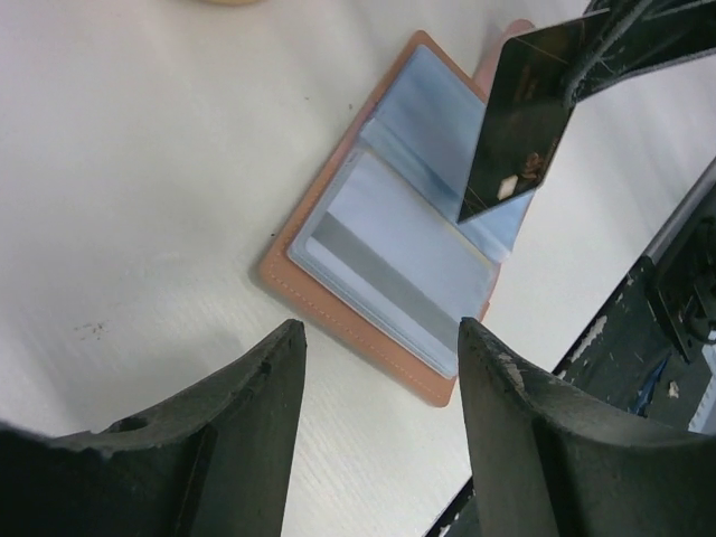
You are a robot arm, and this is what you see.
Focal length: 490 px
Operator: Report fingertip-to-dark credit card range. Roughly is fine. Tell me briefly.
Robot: Looks like 4 inches.
